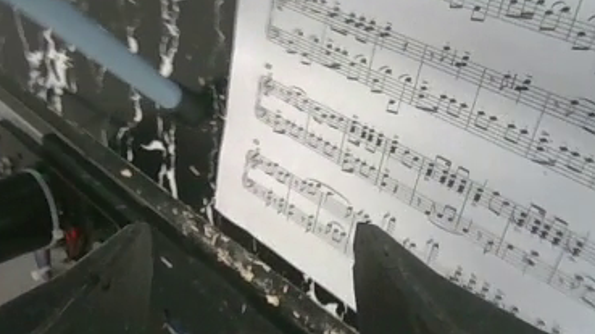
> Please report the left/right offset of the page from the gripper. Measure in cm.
right by 8.5cm
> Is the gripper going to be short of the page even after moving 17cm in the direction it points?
no
